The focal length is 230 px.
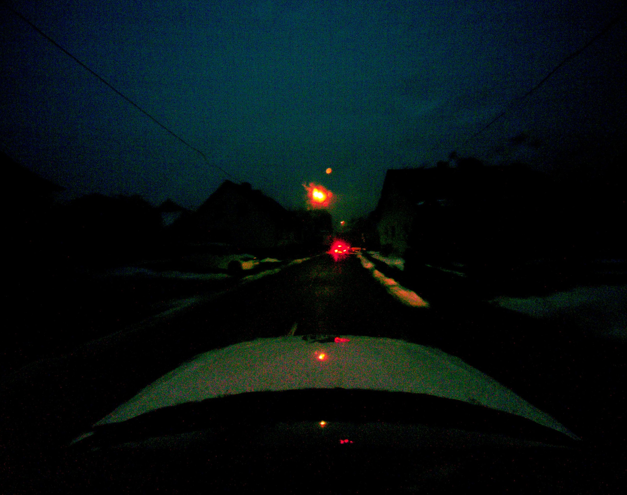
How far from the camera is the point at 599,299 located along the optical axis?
491 cm

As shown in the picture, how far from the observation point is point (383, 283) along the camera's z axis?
8.76 meters

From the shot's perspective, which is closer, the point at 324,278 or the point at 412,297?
the point at 412,297

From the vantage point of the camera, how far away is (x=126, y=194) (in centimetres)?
1393

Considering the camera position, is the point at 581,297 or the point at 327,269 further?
the point at 327,269

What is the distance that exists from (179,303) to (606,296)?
10.1 meters

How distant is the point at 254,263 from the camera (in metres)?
13.5

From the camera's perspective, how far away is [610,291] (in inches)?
210

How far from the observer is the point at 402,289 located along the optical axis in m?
6.64

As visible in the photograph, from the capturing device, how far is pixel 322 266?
16.4 metres

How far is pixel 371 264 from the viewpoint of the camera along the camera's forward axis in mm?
15962

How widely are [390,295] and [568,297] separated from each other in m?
3.86

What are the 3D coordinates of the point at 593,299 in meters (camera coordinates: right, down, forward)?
(5.79, 1.12, 4.93)

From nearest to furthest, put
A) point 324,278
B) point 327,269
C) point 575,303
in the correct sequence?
point 575,303, point 324,278, point 327,269

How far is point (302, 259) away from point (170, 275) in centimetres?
1383

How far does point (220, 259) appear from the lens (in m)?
13.3

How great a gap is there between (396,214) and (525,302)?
753 inches

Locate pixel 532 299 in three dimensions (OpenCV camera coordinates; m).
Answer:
(4.83, 1.19, 5.28)

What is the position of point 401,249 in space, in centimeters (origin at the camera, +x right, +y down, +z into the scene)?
(810, 28, 2285)

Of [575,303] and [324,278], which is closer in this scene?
[575,303]

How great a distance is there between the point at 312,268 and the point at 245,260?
14.0 ft

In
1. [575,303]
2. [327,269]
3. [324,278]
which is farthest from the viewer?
[327,269]

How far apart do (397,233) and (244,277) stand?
1717 cm
